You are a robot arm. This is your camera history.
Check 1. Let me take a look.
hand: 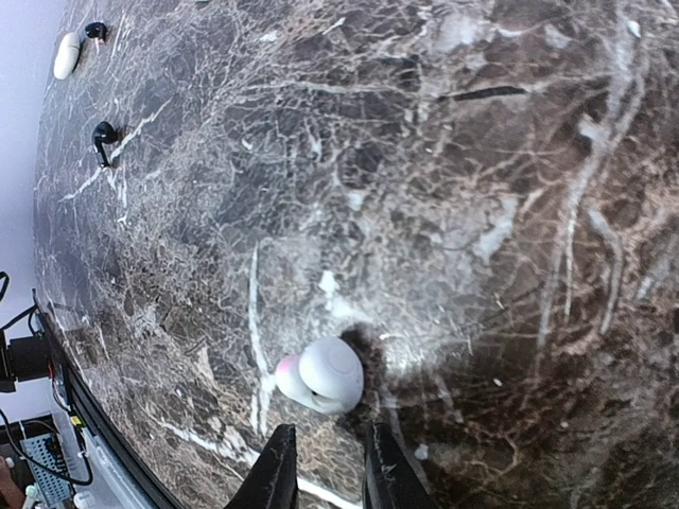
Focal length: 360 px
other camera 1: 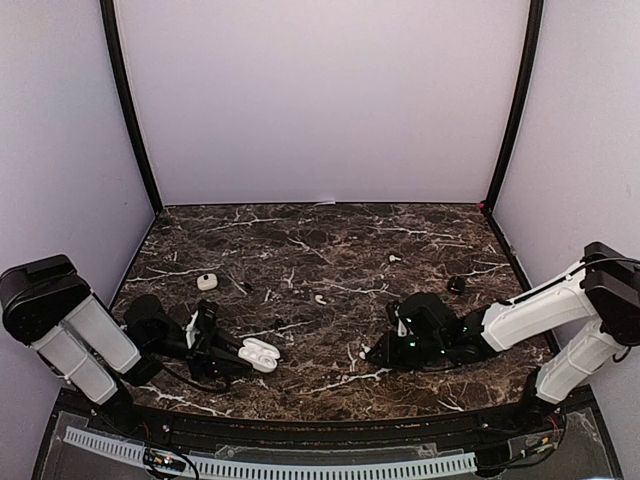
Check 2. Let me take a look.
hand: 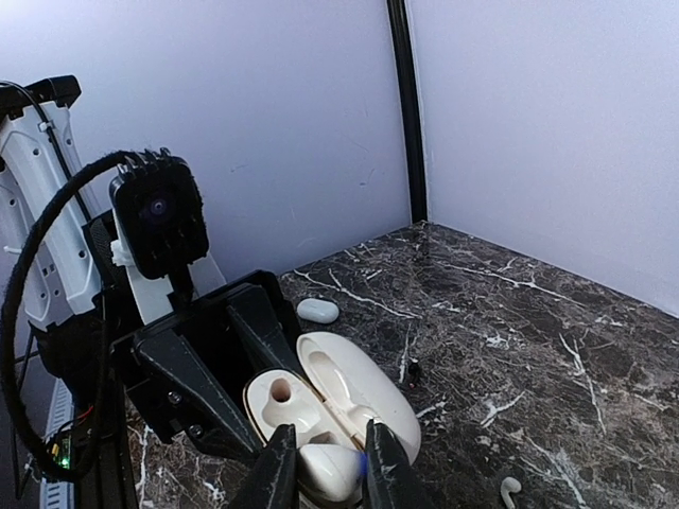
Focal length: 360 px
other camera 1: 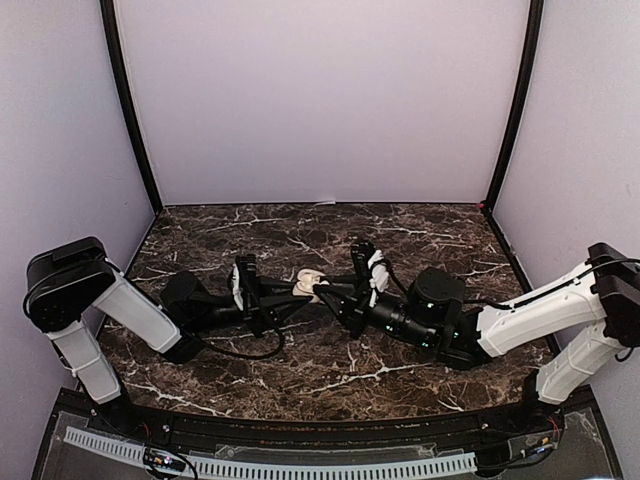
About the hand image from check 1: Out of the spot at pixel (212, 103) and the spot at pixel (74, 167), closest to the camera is the spot at pixel (212, 103).
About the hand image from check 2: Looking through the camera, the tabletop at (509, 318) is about 0.466 meters away.
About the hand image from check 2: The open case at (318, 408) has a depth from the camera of 0.107 meters.
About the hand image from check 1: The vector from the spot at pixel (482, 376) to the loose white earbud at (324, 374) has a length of 0.039 meters.
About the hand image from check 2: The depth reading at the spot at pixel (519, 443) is 0.288 meters.
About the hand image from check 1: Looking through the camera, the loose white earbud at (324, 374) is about 0.089 meters away.
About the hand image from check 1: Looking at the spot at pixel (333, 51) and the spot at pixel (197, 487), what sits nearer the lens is the spot at pixel (333, 51).
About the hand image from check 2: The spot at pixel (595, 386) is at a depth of 0.321 meters.
